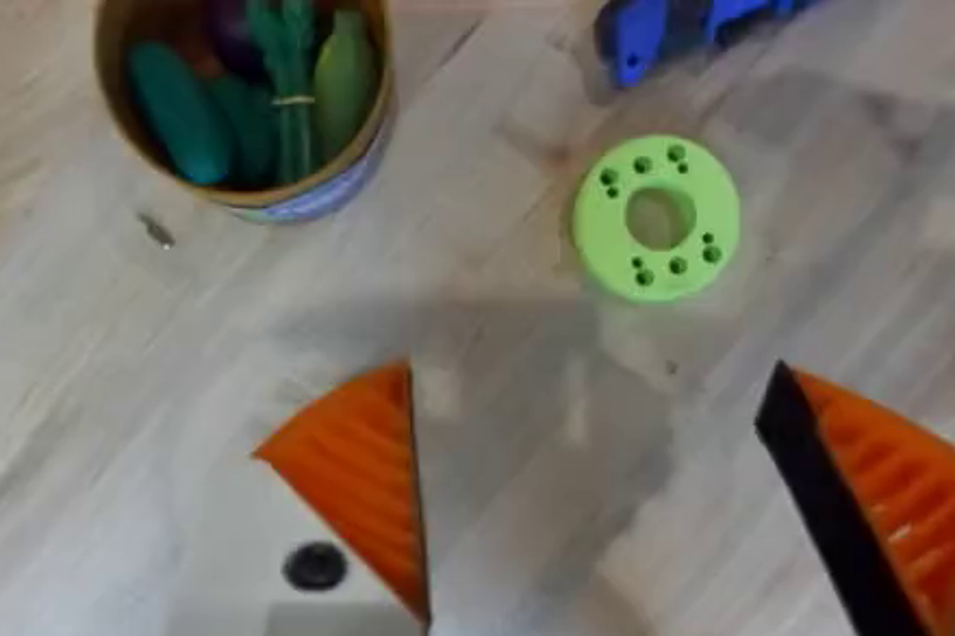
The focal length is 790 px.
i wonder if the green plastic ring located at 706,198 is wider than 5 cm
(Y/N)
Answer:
Y.
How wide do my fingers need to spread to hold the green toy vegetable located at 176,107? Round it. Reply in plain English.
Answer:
A gripper closing on the green toy vegetable located at 176,107 needs an opening of about 3 cm.
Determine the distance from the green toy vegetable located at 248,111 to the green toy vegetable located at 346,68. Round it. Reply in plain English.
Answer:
The segment joining the green toy vegetable located at 248,111 and the green toy vegetable located at 346,68 has a length of 6 cm.
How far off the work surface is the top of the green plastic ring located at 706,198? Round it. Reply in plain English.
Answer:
Measured up from the work surface, the highest point of the green plastic ring located at 706,198 is at 5 cm.
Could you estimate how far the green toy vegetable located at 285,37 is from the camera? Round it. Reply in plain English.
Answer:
Measured from the camera, the green toy vegetable located at 285,37 is 38 cm away.
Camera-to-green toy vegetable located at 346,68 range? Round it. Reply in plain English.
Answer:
From the lens, the green toy vegetable located at 346,68 is about 38 cm away.
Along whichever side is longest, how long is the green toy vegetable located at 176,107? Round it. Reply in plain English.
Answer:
From one end to the other, the green toy vegetable located at 176,107 is roughly 8 cm.
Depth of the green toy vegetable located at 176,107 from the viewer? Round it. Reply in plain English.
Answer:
The distance between the lens and the green toy vegetable located at 176,107 is 37 cm.
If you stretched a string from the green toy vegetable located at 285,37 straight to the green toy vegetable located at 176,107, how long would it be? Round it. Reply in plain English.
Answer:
Between the green toy vegetable located at 285,37 and the green toy vegetable located at 176,107, the distance is 6 cm.
